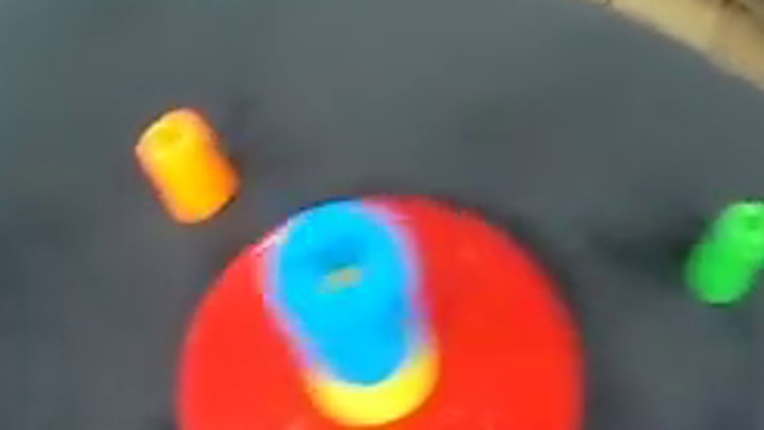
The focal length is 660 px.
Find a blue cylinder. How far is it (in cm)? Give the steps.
Position in the image: (338, 264)
Opposite edges: (282, 327), (412, 262)
Size in the image = √((412 − 282)² + (327 − 262)²) = 145 px
Physical size ≈ 4.2 cm
Depth = focal length × physical size ÷ size in the image = 660 × 4.2 ÷ 145 = 19.1 cm
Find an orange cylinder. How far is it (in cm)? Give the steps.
Position in the image: (187, 168)
Opposite edges: (155, 185), (218, 146)
Size in the image = √((218 − 155)² + (185 − 146)²) = 74 px
Physical size ≈ 3.7 cm
Depth = focal length × physical size ÷ size in the image = 660 × 3.7 ÷ 74 = 33.0 cm
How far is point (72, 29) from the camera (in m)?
0.440
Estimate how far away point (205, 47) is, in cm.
40.2
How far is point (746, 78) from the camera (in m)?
0.325
